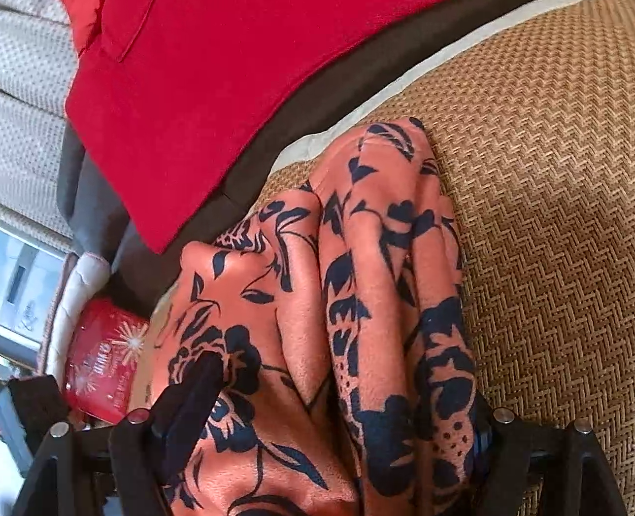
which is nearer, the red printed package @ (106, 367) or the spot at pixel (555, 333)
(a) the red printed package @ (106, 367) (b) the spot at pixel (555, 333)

b

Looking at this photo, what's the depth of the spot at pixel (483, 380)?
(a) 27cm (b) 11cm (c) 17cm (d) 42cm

b

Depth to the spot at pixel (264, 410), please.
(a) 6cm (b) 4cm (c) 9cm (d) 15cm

c

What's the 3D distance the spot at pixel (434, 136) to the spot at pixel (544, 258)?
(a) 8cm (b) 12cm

b

